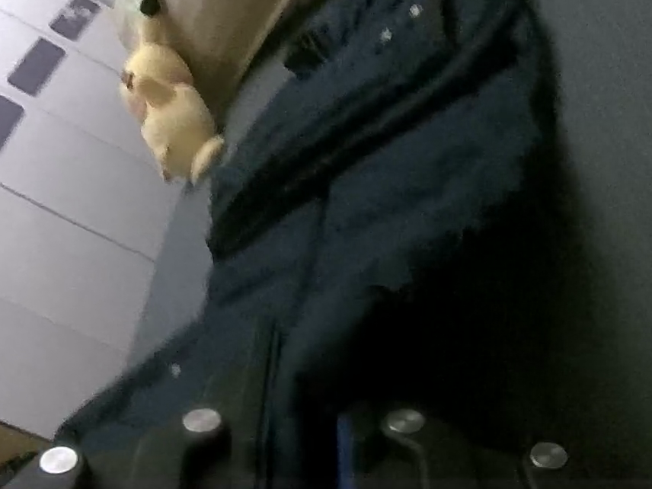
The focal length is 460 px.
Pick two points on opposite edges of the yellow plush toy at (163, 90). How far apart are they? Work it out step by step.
True size ≈ 15.7 cm
Edge pixels: (127, 108), (192, 78)
Size in the image = √((192 - 127)² + (108 - 78)²) = 72 px
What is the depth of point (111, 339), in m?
1.541
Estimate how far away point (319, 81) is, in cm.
46.9
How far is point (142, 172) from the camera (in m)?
1.888
